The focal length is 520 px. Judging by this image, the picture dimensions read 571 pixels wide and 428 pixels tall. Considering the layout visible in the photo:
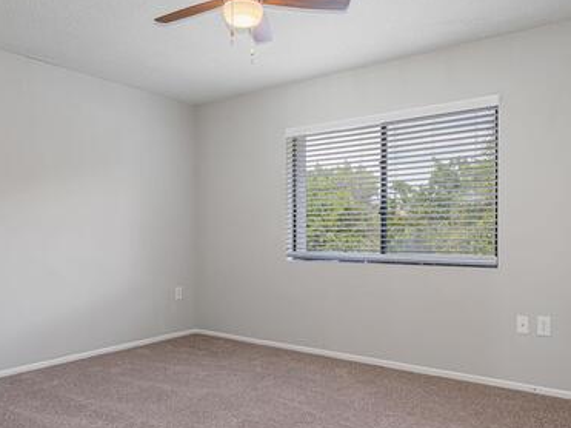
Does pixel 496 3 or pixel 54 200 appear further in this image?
pixel 54 200

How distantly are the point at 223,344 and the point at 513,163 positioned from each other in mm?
2851

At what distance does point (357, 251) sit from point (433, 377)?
44.8 inches

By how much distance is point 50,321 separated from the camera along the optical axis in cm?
401

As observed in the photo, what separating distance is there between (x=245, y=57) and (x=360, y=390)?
2506mm

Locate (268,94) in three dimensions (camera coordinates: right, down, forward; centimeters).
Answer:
(-15, -107, 469)

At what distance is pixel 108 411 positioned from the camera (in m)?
2.96

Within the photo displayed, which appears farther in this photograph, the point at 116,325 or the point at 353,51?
the point at 116,325

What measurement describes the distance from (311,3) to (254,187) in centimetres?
252

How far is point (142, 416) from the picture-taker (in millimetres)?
2885

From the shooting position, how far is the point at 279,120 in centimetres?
461

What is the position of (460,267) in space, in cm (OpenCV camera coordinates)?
(122, 37, 354)

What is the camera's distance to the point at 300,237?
4.57 meters

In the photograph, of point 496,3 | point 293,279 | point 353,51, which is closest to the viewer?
point 496,3

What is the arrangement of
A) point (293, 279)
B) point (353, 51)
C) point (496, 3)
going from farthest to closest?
point (293, 279)
point (353, 51)
point (496, 3)

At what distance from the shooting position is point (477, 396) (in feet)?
10.3

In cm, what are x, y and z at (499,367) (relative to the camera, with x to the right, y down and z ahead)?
(141, 101, 334)

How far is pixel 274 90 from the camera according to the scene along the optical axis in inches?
183

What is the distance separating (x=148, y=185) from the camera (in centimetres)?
480

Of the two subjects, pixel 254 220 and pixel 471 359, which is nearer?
pixel 471 359

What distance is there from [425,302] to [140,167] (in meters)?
2.76

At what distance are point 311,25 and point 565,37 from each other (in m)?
1.56

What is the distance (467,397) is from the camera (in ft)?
10.2
